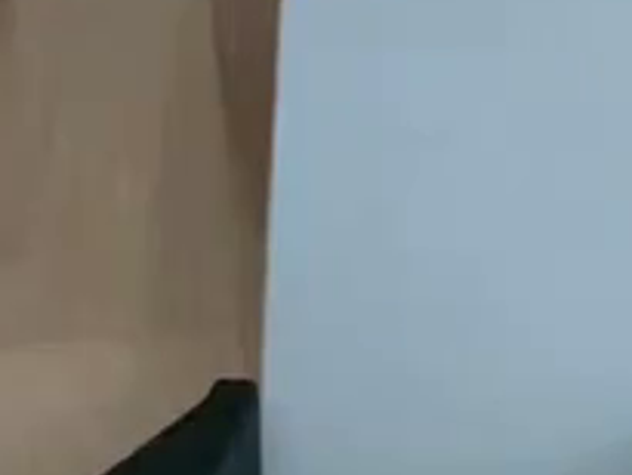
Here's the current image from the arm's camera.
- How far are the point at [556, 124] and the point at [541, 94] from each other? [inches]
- 0.2 inches
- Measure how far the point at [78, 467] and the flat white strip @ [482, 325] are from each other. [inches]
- 2.5 inches
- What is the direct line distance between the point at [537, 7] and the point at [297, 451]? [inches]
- 2.4 inches
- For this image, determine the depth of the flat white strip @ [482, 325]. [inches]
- 3.9 inches
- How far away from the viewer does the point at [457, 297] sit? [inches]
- 3.9 inches
